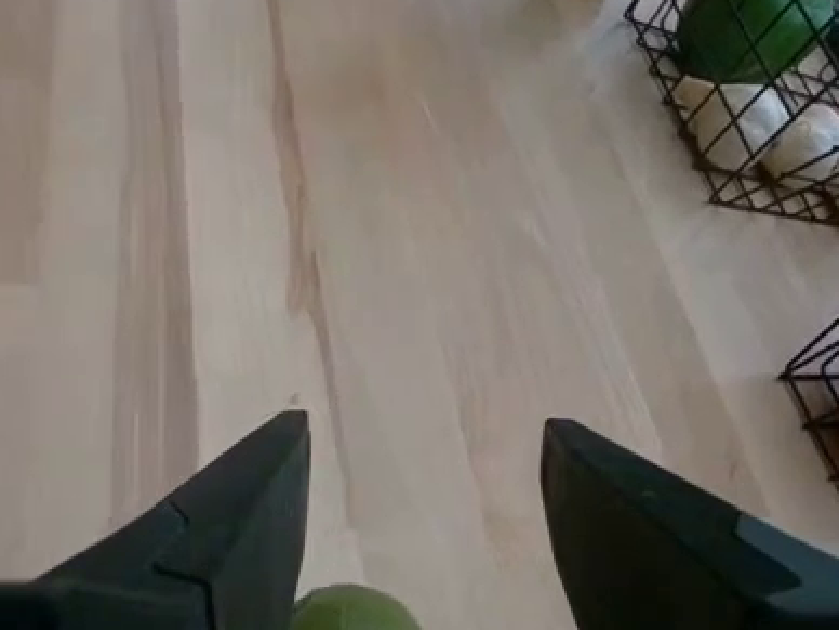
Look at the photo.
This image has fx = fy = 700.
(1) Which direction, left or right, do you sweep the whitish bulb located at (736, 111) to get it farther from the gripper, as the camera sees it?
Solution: Right
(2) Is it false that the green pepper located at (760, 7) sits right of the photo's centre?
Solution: No
